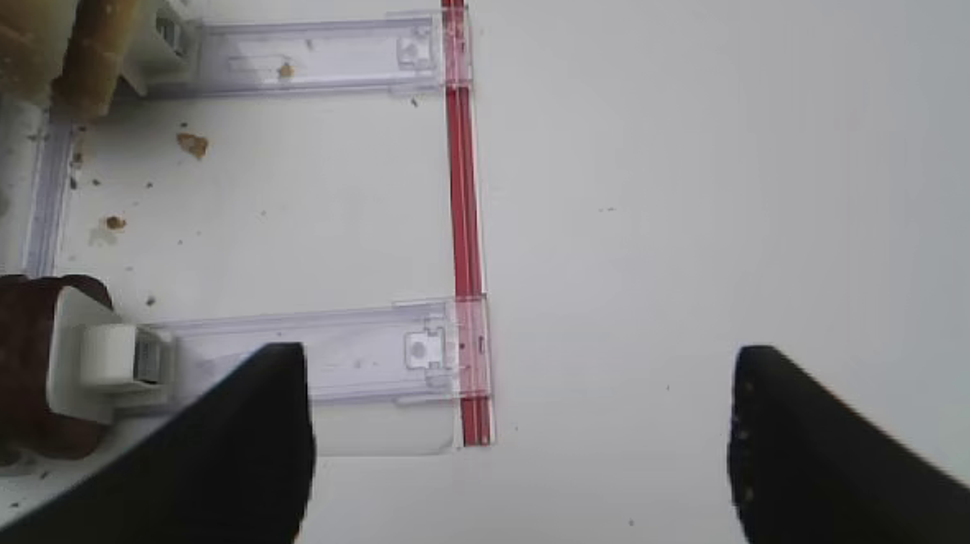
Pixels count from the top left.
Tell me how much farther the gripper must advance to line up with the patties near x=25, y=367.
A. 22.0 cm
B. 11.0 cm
B.
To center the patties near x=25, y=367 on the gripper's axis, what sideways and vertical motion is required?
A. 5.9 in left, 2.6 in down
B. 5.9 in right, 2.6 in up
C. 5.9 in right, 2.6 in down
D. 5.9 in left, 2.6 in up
A.
